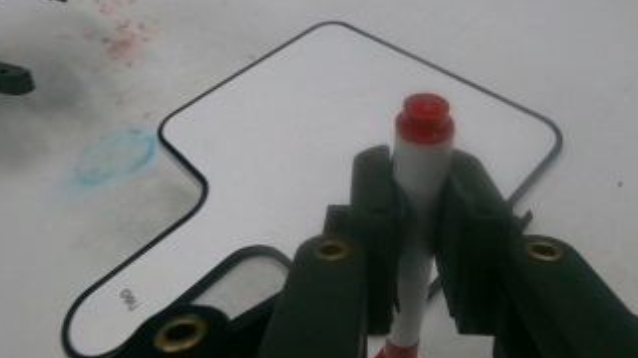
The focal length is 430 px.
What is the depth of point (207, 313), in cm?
6.1
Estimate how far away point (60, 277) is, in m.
0.22
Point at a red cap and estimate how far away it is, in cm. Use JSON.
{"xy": [422, 122], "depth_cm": 8.1}
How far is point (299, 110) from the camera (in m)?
0.27
